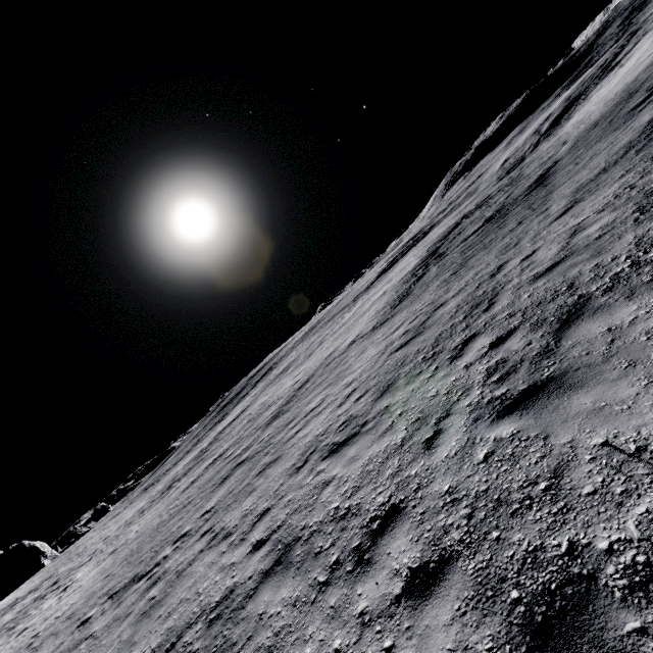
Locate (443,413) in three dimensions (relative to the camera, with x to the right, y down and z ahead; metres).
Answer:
(1.86, 1.39, 5.20)

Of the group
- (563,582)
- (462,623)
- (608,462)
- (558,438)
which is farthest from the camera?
(558,438)

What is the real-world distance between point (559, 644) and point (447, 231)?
2667 cm

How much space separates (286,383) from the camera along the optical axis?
2678cm

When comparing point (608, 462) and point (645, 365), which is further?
point (645, 365)

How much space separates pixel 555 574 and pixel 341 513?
3.15 metres

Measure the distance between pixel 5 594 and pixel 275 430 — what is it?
65.2 meters

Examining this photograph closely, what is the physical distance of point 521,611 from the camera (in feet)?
7.63

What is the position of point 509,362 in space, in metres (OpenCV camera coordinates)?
(2.82, 0.56, 5.03)

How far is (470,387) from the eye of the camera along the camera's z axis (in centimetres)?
525

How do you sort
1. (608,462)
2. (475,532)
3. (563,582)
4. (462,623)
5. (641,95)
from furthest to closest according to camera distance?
(641,95) > (475,532) > (608,462) > (462,623) > (563,582)

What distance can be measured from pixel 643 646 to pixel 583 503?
94 centimetres

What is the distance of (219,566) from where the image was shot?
6.58 meters

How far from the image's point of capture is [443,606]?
8.98 feet

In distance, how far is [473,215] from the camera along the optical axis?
71.1 ft

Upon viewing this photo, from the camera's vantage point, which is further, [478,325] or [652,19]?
[652,19]

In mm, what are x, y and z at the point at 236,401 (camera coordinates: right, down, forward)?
(-16594, 13781, 60000)

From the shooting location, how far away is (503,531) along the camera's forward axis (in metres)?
2.90

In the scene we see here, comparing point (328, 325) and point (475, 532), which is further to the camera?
point (328, 325)

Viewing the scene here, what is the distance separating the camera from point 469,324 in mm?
7547

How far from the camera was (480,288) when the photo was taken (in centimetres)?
924

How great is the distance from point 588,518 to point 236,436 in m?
23.2

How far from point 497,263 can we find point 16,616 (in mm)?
42483
